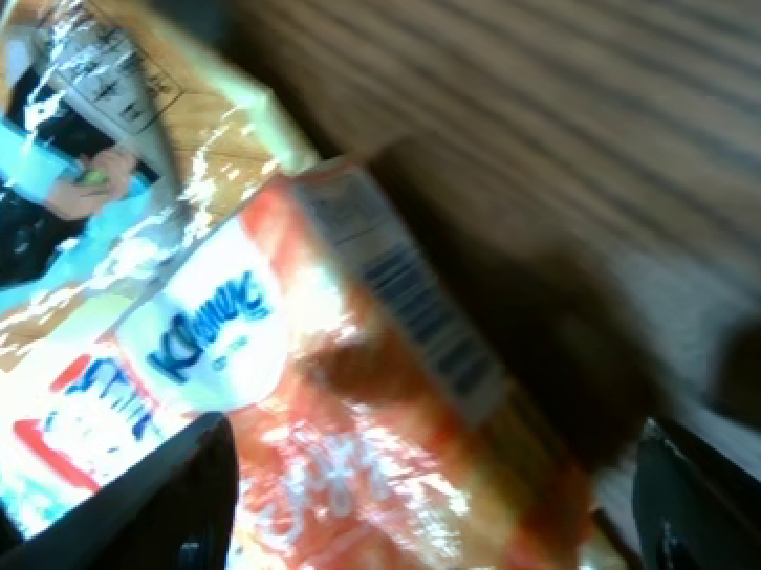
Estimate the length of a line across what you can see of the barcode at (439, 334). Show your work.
True size ≈ 2.8 cm
Edge pixels: (381, 256), (487, 398)
Size in pixels = √((487 - 381)² + (398 - 256)²) = 177 px
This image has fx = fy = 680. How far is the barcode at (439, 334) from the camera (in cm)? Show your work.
Distance from the camera = focal length × true size / size in pixels = 680 × 2.8 / 177 = 10.8 cm
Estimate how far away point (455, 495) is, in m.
0.099
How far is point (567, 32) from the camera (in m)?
0.101
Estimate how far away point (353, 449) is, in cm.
10.4
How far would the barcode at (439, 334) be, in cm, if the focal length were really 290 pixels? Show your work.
Distance from the camera = focal length × true size / size in pixels = 290 × 2.8 / 177 = 4.6 cm
